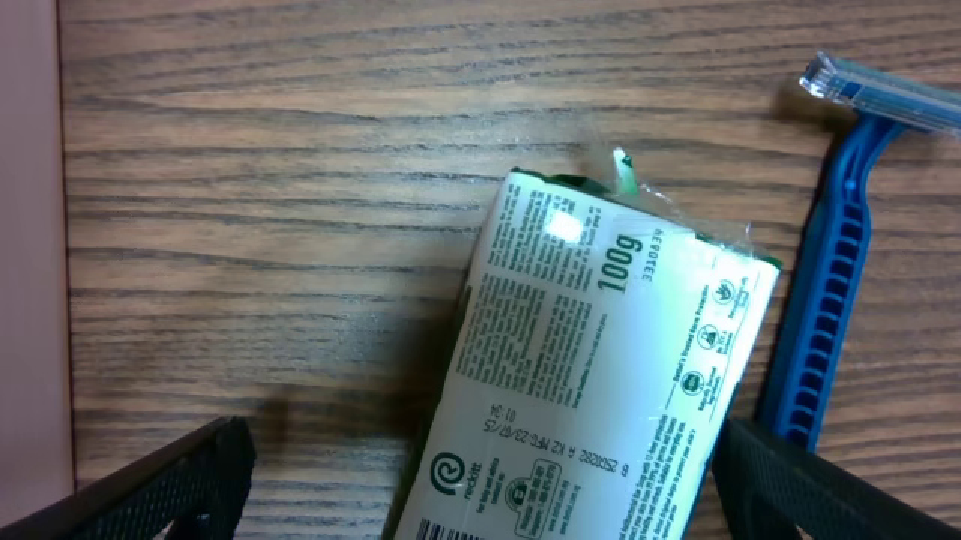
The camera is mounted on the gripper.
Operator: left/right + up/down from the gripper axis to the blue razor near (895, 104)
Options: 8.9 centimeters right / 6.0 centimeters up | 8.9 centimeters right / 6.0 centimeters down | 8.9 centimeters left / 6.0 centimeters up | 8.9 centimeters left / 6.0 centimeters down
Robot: 8.9 centimeters right / 6.0 centimeters up
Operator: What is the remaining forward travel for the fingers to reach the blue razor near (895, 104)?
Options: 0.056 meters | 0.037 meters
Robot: 0.037 meters
